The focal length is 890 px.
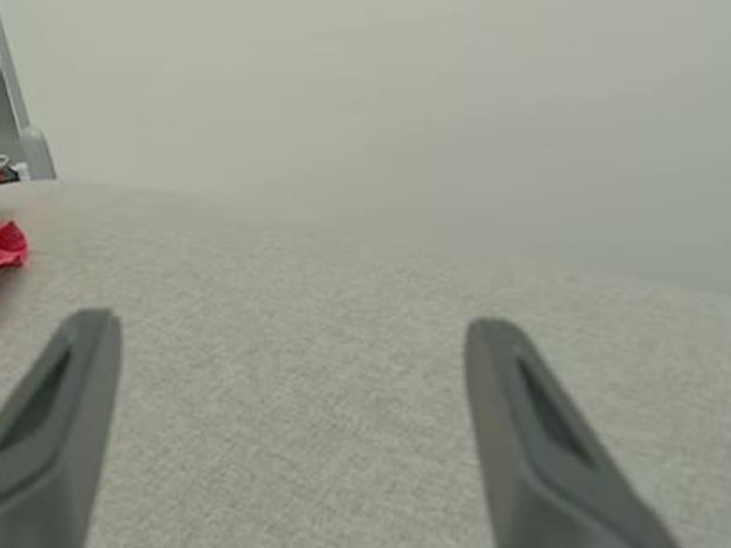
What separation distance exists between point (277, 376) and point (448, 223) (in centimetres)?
46.5

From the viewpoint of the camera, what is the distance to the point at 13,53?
1029 millimetres

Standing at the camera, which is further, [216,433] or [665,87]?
[665,87]

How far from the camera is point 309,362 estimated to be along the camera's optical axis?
0.344 metres

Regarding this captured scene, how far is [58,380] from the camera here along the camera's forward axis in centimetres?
9.2

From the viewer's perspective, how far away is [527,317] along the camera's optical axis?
371 millimetres

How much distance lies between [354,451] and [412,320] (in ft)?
0.302

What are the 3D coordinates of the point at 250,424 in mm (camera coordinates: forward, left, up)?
(309, 41, -53)

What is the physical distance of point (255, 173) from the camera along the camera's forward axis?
2.940 ft

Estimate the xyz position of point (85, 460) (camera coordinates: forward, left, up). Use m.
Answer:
(0.086, 0.028, -0.019)

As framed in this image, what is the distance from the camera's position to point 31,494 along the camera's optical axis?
0.076m

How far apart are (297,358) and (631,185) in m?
0.405

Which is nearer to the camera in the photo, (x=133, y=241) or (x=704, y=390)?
(x=704, y=390)

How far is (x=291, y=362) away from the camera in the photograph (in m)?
0.345

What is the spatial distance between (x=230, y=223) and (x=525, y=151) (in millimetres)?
300

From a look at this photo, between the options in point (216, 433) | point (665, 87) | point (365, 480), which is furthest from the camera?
point (665, 87)

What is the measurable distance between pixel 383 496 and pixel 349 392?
0.194 feet

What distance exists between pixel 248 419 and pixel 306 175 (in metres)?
0.562

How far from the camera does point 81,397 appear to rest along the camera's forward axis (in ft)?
0.291

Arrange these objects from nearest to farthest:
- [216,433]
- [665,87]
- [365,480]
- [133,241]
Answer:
[365,480]
[216,433]
[133,241]
[665,87]

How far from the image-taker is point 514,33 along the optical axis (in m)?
0.670

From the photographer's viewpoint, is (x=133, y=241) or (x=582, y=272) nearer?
(x=582, y=272)

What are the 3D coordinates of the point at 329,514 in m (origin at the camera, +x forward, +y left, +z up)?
(0.266, 0.011, -0.073)
